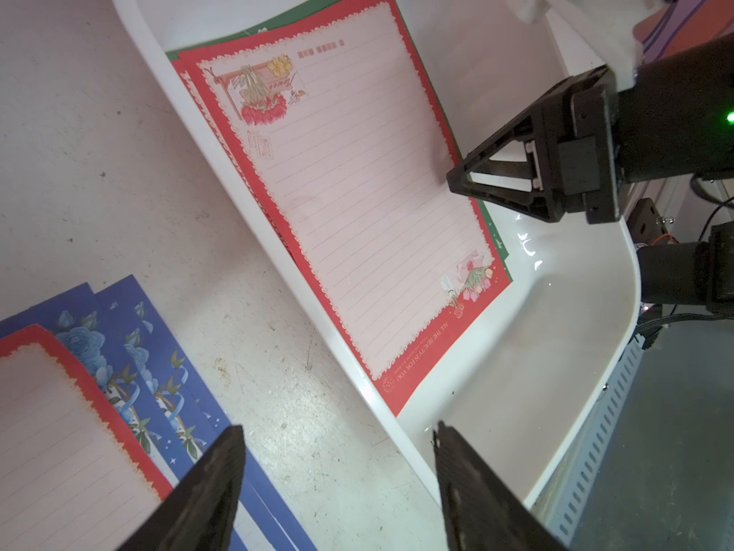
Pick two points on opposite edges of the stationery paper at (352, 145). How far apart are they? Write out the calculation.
True size ≈ 25.2 cm
Edges: (279, 28), (466, 328)
Size in the image = sqrt((466 - 279)^2 + (328 - 28)^2) = 354 px
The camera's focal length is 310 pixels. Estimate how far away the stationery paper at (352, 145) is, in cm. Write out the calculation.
Distance = focal length * true size / size in the image = 310 * 25.2 / 354 = 22.1 cm
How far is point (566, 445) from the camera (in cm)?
20.3
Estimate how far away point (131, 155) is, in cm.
17.3
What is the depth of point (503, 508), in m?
0.063
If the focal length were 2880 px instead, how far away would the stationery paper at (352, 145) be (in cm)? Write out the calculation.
Distance = focal length * true size / size in the image = 2880 * 25.2 / 354 = 205.0 cm
